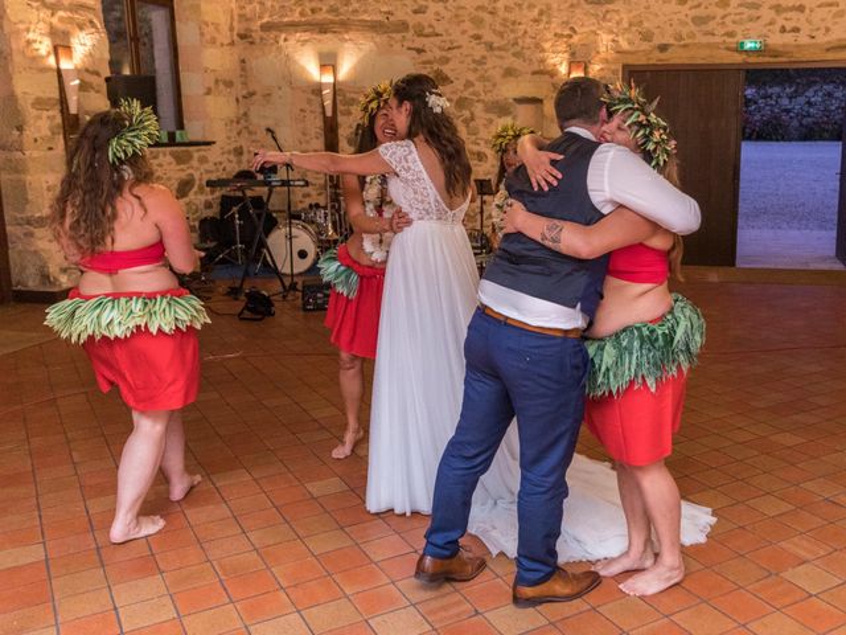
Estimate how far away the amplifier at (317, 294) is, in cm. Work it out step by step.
Endpoints: (316, 278), (316, 311)
Physical size ≈ 28.8 cm
Size in the image = 311 − 278 = 33 px
Focal length ≈ 860 px
Depth = focal length × physical size ÷ size in the image = 860 × 28.8 ÷ 33 = 750.5 cm
